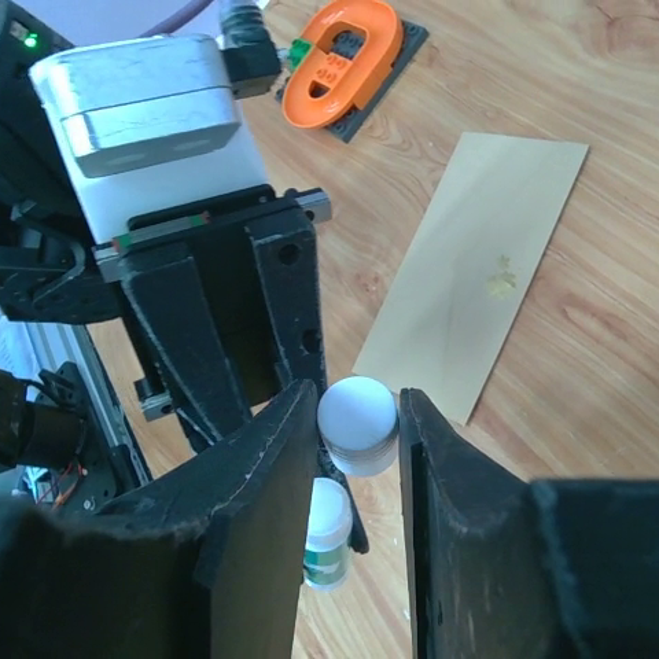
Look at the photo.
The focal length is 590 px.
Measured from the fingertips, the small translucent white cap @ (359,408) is 0.7 centimetres away.
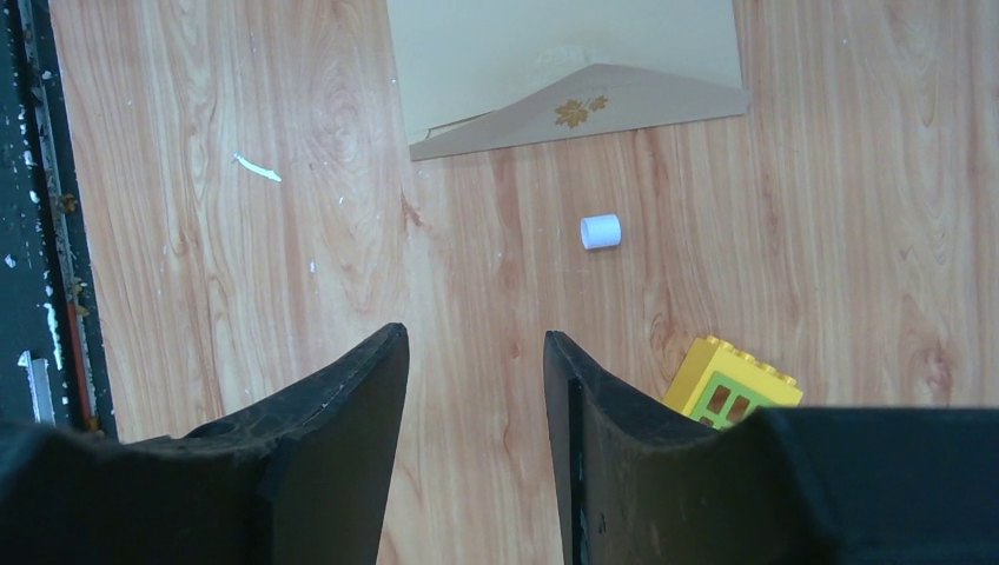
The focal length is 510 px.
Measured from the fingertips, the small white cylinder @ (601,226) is 18.5 centimetres away.
